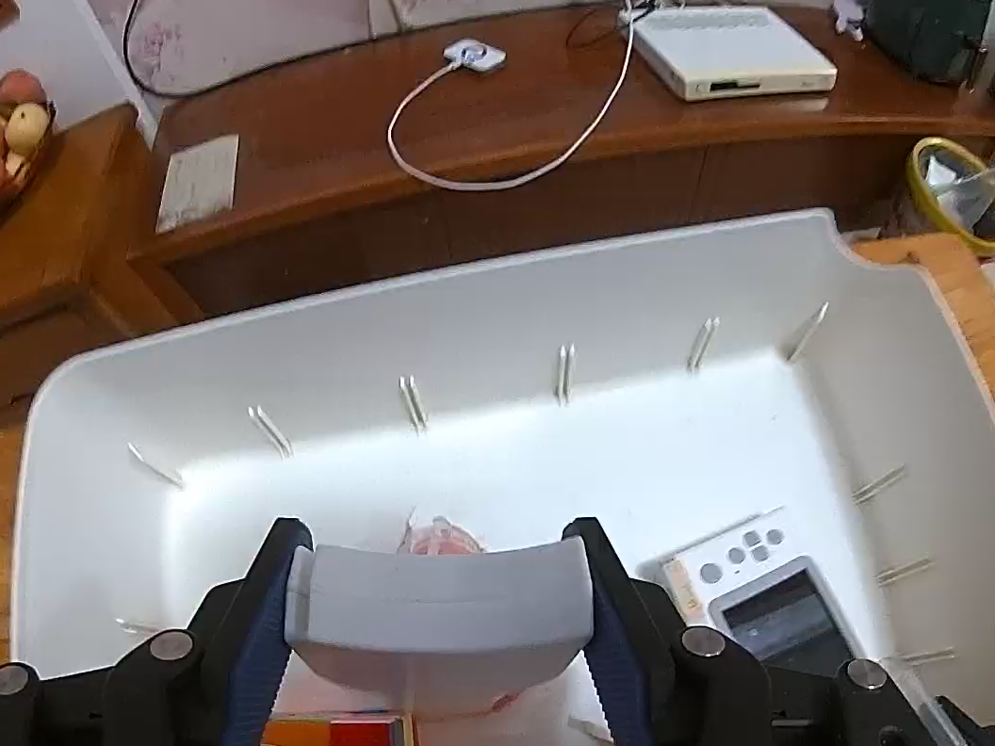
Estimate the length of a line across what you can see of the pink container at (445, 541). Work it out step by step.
True size ≈ 2.6 cm
Edges: (402, 537), (473, 535)
Apparent size = √((473 - 402)² + (537 - 535)²) = 71 px
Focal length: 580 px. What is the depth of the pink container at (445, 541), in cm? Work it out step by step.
Distance = focal length × true size / apparent size = 580 × 2.6 / 71 = 21.2 cm
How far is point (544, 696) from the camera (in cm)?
17.9
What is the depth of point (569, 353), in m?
0.204
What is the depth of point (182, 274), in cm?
79.7
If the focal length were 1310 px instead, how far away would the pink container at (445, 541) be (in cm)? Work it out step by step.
Distance = focal length × true size / apparent size = 1310 × 2.6 / 71 = 48.0 cm
